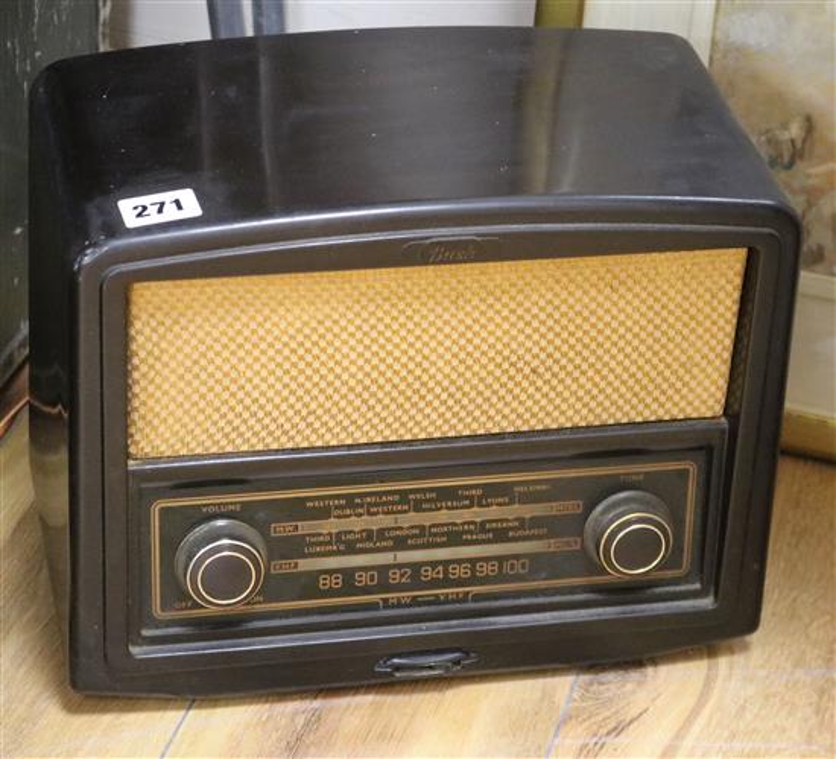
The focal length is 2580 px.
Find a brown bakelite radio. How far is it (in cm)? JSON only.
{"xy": [397, 358], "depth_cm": 117.4}
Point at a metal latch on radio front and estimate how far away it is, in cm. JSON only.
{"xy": [426, 663], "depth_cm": 125.2}
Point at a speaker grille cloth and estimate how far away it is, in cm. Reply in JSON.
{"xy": [429, 350], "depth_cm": 117.4}
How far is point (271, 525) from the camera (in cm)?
120.8
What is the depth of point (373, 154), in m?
1.167
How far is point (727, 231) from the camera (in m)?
1.159
